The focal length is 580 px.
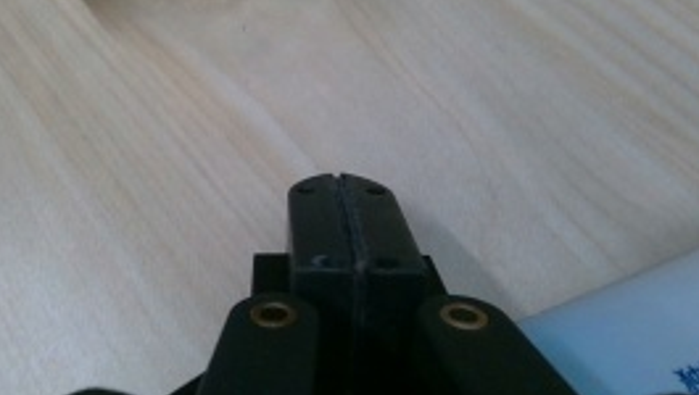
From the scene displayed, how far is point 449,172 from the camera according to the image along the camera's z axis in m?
0.123

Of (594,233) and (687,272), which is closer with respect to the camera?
(687,272)

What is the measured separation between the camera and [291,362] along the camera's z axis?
62 mm

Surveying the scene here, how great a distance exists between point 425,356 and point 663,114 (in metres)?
0.088

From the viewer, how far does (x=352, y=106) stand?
0.129 m

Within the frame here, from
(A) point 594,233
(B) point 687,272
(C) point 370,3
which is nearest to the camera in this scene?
(B) point 687,272

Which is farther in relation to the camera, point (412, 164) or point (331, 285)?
point (412, 164)

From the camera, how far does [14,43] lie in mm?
137

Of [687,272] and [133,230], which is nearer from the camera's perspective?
[687,272]

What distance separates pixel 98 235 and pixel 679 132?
0.123m

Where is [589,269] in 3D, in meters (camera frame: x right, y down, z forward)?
(0.045, 0.014, 0.116)

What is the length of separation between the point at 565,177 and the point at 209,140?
0.075 meters

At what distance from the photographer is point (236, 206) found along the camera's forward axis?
0.121 m

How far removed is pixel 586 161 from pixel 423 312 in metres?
0.067

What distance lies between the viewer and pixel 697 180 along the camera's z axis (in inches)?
4.78

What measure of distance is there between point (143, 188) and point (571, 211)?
8.9cm

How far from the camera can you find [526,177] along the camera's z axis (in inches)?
4.81

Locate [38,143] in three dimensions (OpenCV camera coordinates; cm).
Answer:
(-7.3, -1.3, 12.7)

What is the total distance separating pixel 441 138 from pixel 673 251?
0.048m

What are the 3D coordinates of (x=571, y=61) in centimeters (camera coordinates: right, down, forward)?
(4.8, -3.0, 13.1)

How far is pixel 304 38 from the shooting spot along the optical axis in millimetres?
135

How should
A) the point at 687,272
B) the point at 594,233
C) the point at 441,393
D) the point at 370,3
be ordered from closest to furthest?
the point at 441,393 < the point at 687,272 < the point at 594,233 < the point at 370,3

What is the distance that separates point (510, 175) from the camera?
12.2cm
